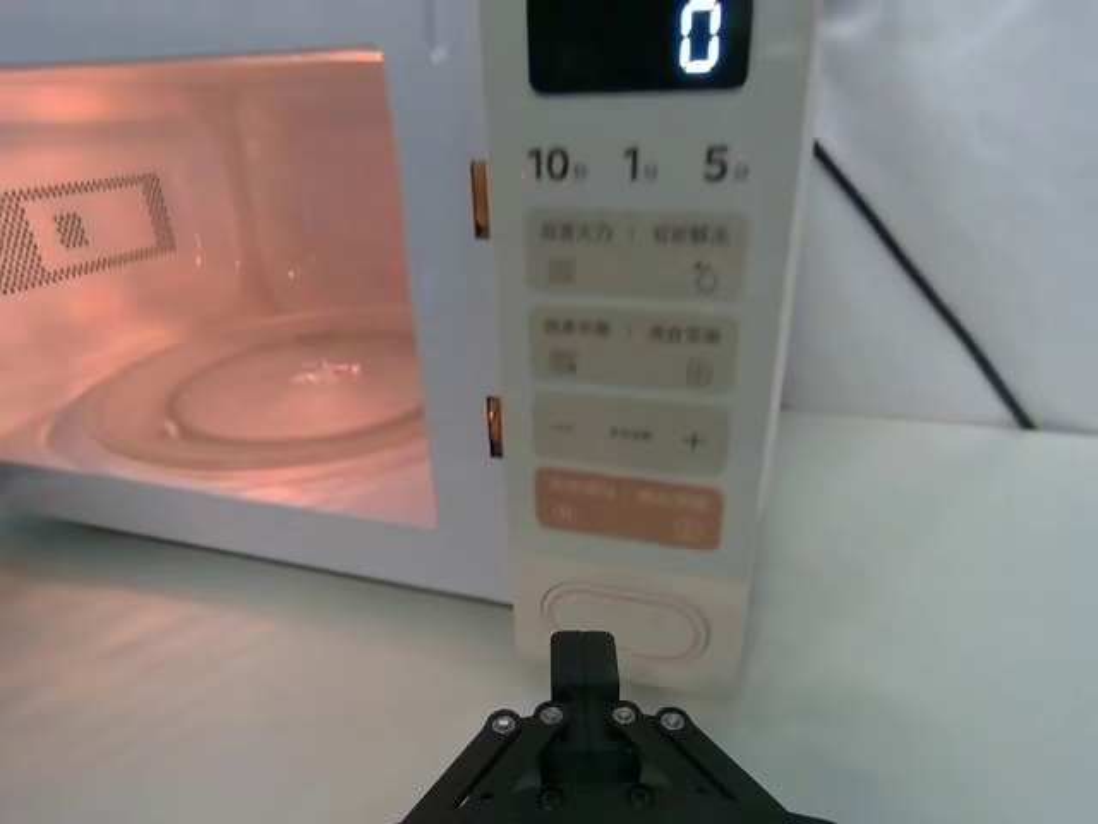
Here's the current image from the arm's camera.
I'm curious how long the orange-red key is. -> The object referred to as the orange-red key is roughly 5.9 cm long.
What's the distance to the wide cream button from the camera position? -> The photo places the wide cream button at a depth of 23.5 cm.
Need to know the nearer one: the display or the orange-red key. -> Checking the display against the orange-red key, the one with less depth is the display.
